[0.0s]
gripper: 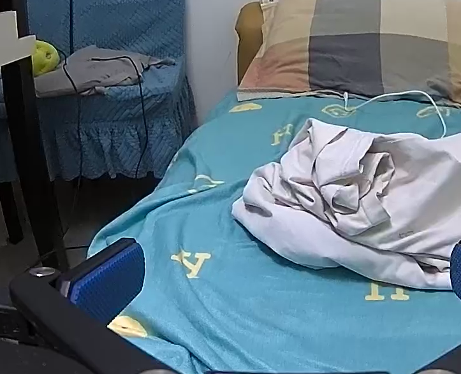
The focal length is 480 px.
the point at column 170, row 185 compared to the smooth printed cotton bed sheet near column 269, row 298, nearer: The smooth printed cotton bed sheet near column 269, row 298
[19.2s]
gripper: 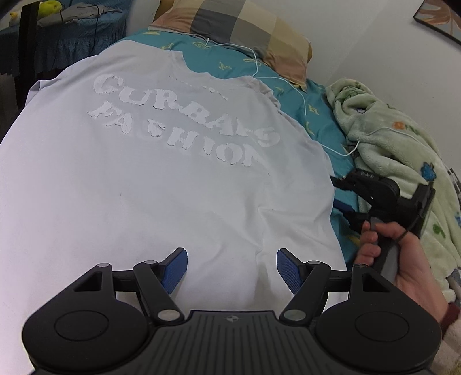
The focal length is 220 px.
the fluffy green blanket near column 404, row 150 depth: 38.6cm
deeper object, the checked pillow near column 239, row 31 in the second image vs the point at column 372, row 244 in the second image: The checked pillow near column 239, row 31 in the second image
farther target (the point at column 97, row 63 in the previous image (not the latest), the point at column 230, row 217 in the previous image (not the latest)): The point at column 97, row 63 in the previous image (not the latest)
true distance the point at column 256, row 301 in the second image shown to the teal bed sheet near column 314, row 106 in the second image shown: 74.5cm
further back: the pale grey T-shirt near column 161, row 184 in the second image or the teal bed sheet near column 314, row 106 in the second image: The teal bed sheet
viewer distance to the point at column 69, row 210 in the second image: 16.8cm
